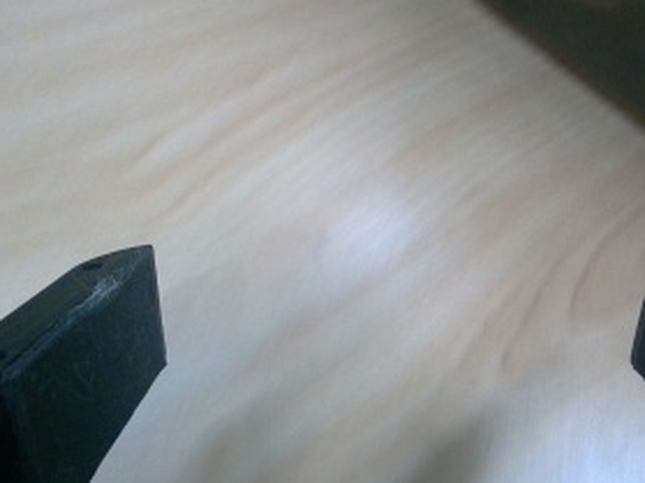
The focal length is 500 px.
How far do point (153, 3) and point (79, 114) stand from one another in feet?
0.217

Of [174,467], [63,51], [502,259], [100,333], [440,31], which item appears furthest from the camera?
[440,31]

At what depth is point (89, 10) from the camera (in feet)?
0.668

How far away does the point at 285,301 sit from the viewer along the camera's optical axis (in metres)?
0.139

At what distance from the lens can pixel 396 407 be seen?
124mm

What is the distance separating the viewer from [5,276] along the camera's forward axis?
139 mm

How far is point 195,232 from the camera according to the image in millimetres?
150

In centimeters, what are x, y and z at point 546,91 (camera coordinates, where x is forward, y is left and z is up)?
(19.5, -8.9, 6.0)

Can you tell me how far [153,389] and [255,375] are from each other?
2.5 cm

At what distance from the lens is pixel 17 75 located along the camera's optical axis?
181 millimetres

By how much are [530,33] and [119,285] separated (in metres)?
0.207

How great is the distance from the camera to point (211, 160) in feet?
0.541

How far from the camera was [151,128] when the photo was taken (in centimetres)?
17.1

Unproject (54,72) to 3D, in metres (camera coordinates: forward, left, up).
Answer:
(0.183, 0.094, 0.060)

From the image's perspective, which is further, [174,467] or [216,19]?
[216,19]

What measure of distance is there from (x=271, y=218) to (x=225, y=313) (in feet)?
0.109

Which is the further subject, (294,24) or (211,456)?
(294,24)

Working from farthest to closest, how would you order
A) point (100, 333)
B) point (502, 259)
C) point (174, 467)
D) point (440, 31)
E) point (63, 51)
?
1. point (440, 31)
2. point (63, 51)
3. point (502, 259)
4. point (174, 467)
5. point (100, 333)

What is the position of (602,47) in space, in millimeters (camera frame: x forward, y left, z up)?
(213, -122, 85)

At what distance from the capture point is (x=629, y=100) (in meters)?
0.194

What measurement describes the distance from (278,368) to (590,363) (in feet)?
0.278

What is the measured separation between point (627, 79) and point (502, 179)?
8.7 centimetres

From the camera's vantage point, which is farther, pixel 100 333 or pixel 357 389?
pixel 357 389
